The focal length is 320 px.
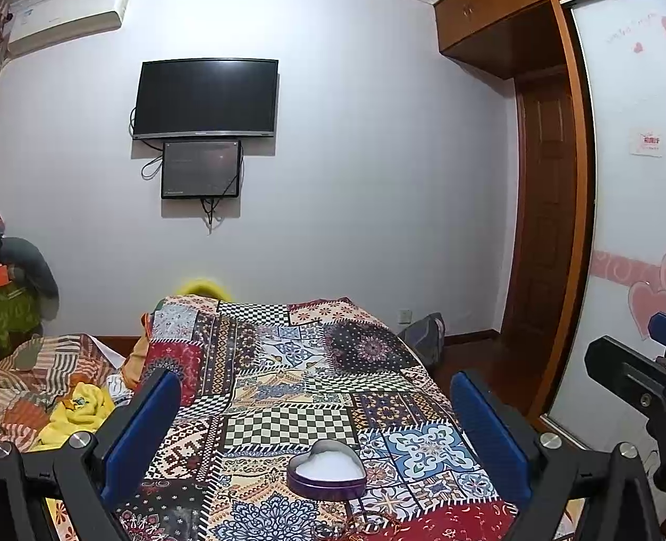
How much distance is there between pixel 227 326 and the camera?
0.889 metres

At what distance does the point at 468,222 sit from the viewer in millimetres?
2034

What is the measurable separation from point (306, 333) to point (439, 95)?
173.0 cm

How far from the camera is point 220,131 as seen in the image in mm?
1406

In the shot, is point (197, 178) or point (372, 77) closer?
point (197, 178)

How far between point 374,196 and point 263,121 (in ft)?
2.425

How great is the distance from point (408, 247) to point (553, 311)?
107.8 centimetres

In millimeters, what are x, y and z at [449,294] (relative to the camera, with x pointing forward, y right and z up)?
(2110, 800, -163)

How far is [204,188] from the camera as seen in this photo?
1.446 m

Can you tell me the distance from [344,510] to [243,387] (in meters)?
0.442

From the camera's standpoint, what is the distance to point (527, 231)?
77.87 inches

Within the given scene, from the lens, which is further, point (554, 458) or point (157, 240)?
point (157, 240)

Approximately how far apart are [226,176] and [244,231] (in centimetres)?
30.6

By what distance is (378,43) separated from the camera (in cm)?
160.2

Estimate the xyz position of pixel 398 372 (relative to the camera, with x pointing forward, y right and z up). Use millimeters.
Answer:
(843, 181, -277)

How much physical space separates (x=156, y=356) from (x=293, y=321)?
46.1 cm

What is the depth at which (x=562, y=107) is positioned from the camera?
1.514m

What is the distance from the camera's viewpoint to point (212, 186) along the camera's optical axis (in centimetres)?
145.6

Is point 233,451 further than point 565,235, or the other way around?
point 565,235

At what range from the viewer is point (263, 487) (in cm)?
34.6

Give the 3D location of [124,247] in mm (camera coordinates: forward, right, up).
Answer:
(1430, -1084, 130)

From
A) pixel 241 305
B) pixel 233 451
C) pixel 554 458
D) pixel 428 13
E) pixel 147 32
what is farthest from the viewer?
pixel 428 13

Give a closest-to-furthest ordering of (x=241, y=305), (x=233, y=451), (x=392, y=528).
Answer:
(x=392, y=528) < (x=233, y=451) < (x=241, y=305)
